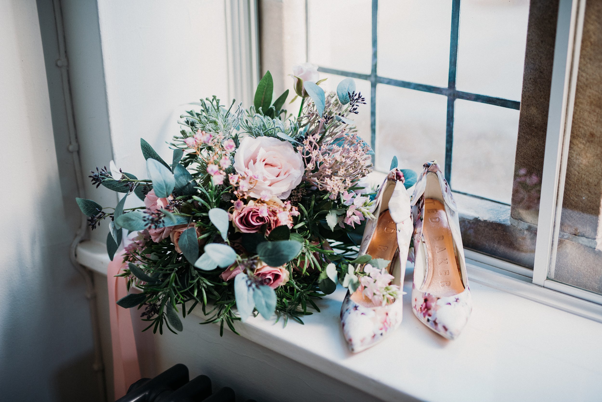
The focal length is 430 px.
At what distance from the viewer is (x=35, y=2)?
0.85m

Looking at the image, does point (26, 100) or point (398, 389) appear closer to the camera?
point (398, 389)

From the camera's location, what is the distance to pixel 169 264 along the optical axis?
0.74 m

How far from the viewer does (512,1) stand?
0.78m

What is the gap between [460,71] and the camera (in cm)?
91

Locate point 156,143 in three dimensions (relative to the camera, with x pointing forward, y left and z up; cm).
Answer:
(96, 32, 13)

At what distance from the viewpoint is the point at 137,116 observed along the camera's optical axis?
36.1 inches

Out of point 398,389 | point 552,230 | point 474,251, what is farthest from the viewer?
point 474,251

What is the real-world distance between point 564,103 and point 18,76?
3.28 ft

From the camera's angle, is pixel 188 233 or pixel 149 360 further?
pixel 149 360

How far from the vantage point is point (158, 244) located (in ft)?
2.50

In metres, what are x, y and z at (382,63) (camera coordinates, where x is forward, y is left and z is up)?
(1.01, -0.19, 0.32)

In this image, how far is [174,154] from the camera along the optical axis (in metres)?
0.75

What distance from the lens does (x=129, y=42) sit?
2.85 feet

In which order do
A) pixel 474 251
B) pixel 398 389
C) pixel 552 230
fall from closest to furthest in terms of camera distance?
pixel 398 389 → pixel 552 230 → pixel 474 251

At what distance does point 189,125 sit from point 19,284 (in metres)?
0.53

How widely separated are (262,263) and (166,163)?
0.25m

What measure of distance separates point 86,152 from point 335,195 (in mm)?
592

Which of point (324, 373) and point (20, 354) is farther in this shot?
point (20, 354)

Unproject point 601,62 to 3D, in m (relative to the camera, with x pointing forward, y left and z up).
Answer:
(0.67, -0.47, 0.21)

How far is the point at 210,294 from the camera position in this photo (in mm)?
773

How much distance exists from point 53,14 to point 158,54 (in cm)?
21

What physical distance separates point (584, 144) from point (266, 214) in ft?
1.78
